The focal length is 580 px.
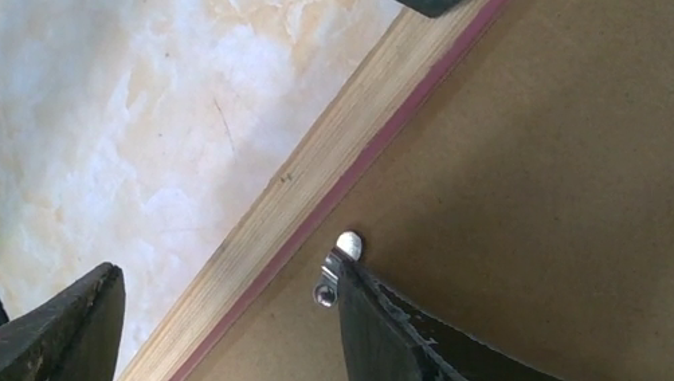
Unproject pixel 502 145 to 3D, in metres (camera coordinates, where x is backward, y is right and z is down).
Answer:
(-0.136, 0.036, -0.010)

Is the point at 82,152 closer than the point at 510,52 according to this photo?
No

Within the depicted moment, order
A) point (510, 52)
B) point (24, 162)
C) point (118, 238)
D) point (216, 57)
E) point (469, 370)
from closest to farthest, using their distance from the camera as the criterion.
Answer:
point (469, 370) < point (510, 52) < point (216, 57) < point (118, 238) < point (24, 162)

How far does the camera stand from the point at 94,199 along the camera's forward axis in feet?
0.733

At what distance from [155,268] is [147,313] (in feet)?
0.058

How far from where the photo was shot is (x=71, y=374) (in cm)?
9.4

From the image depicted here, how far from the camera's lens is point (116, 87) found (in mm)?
216

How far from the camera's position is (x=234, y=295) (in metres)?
0.166

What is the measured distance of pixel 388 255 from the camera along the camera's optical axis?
15.0 cm

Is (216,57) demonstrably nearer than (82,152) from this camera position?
Yes

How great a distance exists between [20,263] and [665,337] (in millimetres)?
249

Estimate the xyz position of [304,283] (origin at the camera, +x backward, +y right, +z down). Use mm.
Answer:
(-164, -10, 26)

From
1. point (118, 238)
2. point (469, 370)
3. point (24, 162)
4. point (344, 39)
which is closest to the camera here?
point (469, 370)

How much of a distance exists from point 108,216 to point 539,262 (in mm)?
160

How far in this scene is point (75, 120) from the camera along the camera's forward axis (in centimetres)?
22.9

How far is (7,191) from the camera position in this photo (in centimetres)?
25.9

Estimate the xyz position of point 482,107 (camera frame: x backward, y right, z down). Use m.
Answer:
(-0.138, 0.032, -0.019)

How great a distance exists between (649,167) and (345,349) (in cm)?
7.5

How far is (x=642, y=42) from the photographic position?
0.404 feet

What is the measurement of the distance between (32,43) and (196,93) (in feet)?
0.359

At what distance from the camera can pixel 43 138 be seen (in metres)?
0.242

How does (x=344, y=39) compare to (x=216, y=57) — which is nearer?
(x=344, y=39)

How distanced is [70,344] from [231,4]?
0.415ft
